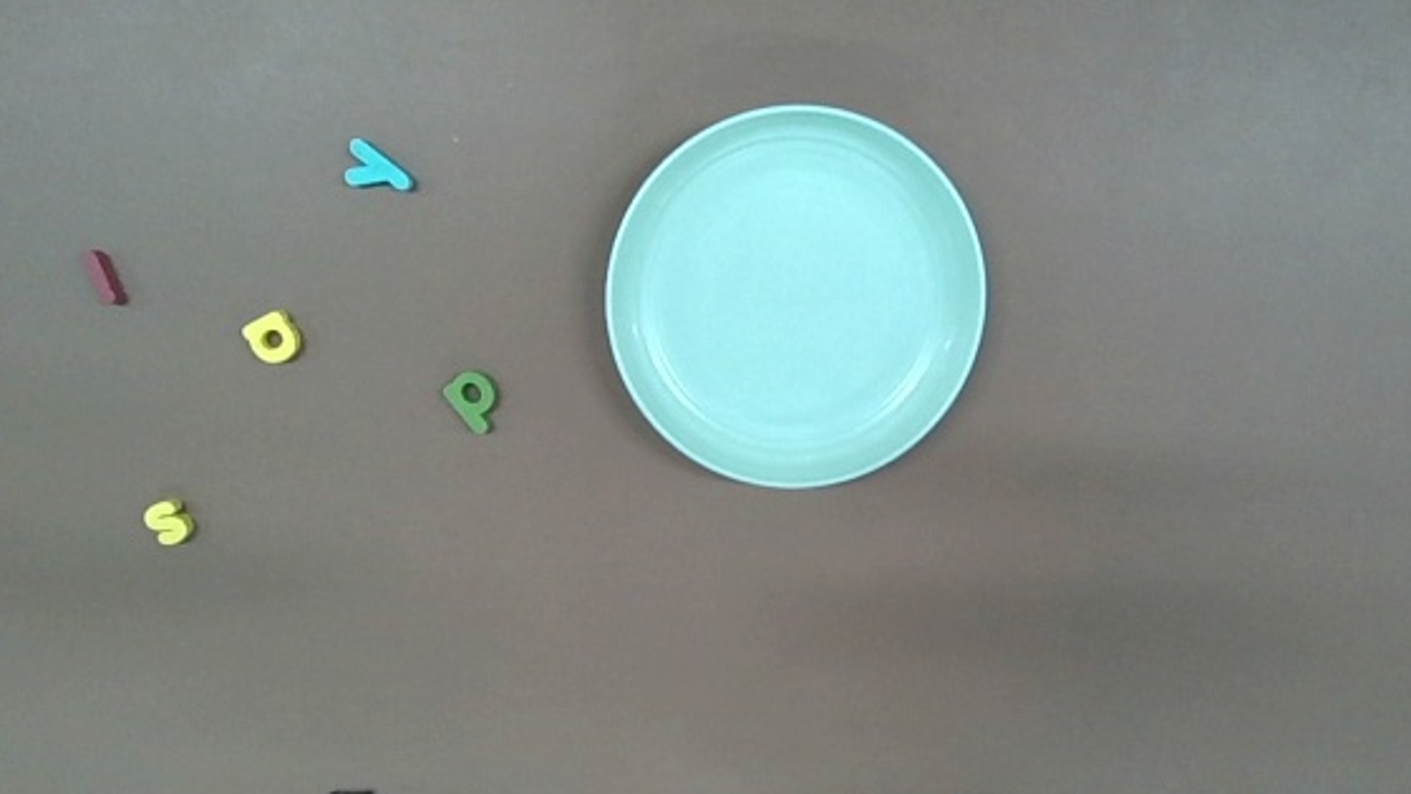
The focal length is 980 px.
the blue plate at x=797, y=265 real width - 7.7 inches
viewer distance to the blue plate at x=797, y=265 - 20.6 inches
